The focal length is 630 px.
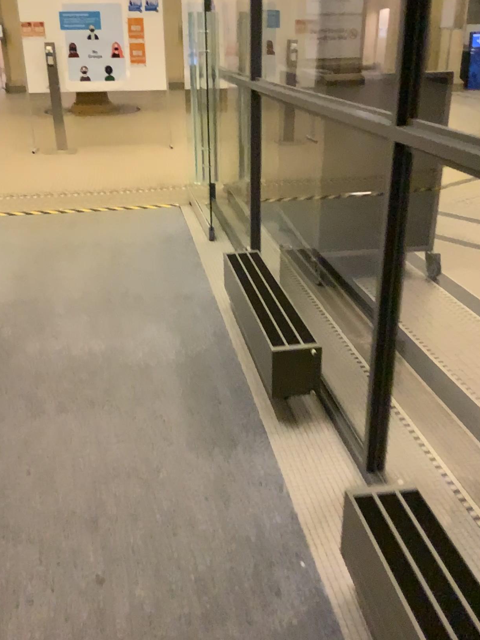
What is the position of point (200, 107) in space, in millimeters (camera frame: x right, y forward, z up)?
(-281, 4367, 1500)

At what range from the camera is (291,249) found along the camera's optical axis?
3.67 metres

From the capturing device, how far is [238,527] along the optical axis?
1.92m

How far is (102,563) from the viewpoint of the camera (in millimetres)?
1794

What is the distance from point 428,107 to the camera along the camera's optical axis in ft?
12.0

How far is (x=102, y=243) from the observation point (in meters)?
4.52

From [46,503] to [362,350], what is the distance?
1304 mm

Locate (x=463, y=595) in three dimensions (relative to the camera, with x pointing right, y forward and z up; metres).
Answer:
(0.46, 1.31, -0.56)

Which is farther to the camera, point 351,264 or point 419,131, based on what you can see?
point 351,264

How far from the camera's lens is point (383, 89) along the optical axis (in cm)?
411

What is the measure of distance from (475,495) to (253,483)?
0.70 metres

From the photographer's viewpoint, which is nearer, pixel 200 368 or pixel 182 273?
pixel 200 368

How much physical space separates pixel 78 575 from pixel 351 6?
4.21 meters

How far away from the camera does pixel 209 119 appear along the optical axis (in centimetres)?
441

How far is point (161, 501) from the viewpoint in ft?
6.67

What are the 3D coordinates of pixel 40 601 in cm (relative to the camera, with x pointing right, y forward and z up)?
(-53, 167, -74)

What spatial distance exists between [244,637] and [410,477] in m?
0.88

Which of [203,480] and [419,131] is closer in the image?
[419,131]

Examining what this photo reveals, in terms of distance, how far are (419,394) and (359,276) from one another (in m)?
1.44

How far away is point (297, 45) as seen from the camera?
4654 millimetres

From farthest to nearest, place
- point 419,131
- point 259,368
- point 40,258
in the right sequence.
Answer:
point 40,258
point 259,368
point 419,131

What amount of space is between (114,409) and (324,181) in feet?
6.33

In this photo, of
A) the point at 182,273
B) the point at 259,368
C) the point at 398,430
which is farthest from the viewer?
the point at 182,273
